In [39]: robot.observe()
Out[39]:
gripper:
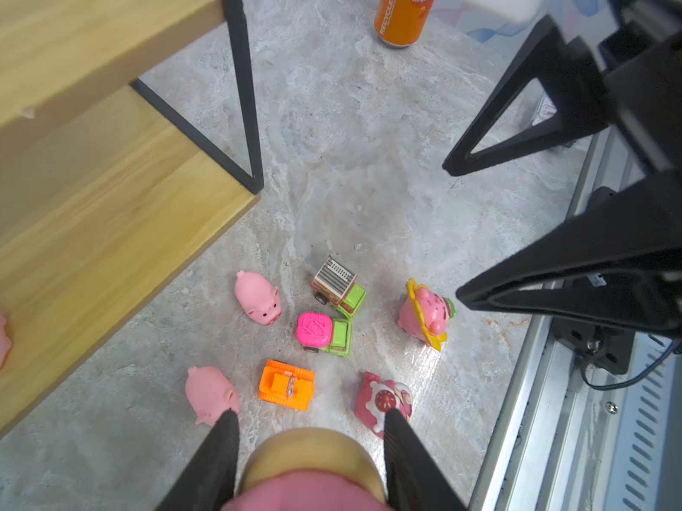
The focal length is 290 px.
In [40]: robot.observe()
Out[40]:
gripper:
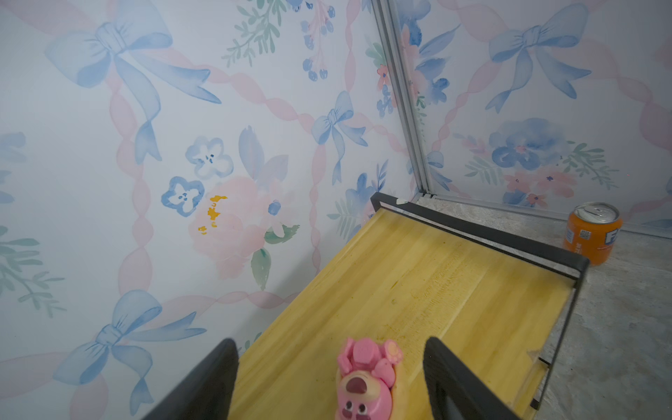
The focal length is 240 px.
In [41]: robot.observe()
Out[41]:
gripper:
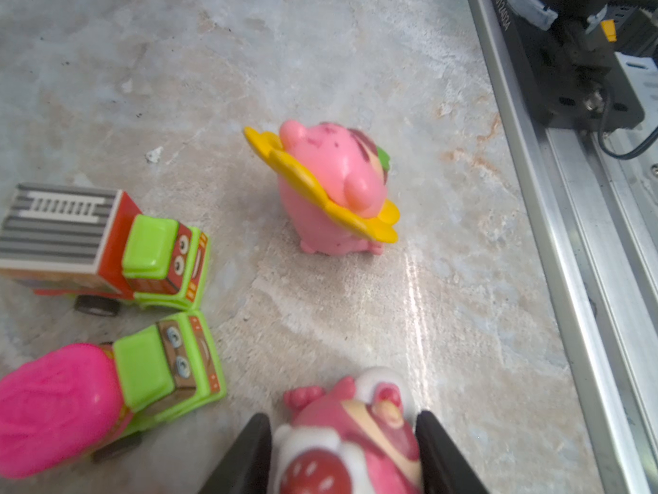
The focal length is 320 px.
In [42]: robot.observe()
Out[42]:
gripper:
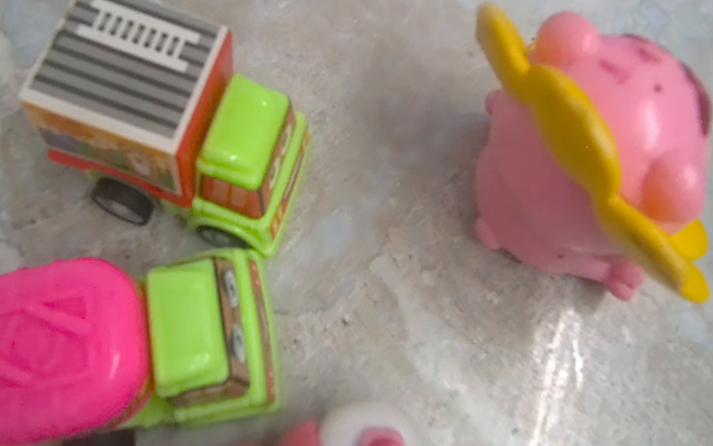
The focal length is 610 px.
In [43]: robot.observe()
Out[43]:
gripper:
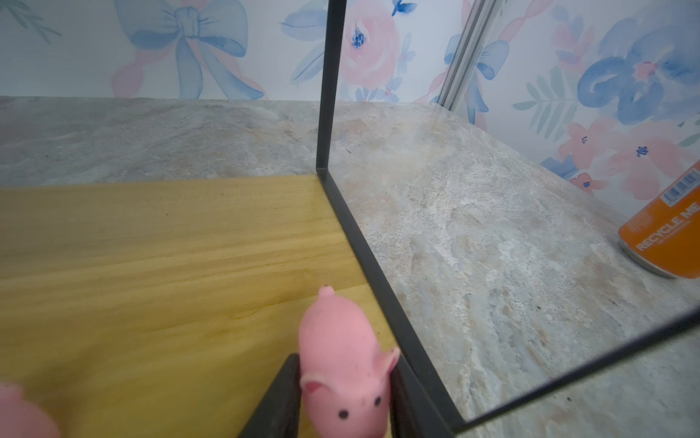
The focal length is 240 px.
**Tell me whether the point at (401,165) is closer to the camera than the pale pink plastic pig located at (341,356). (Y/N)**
N

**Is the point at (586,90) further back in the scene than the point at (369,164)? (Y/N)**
Y

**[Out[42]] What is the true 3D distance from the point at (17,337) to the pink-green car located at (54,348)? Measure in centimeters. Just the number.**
0.6

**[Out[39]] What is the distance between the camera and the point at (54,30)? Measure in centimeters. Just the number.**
10.7

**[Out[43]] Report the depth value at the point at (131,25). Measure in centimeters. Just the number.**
28.9

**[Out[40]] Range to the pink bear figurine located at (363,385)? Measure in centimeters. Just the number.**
15.4

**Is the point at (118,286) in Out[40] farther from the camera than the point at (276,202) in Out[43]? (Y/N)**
Y

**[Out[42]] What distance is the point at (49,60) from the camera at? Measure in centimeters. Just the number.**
10.0

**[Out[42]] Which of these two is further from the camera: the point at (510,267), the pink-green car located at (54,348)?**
point at (510,267)

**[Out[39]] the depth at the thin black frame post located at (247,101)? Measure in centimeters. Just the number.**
18.7

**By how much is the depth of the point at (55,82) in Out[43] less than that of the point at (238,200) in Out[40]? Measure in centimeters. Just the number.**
16.8

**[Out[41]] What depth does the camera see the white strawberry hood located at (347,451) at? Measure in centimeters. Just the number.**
6.3

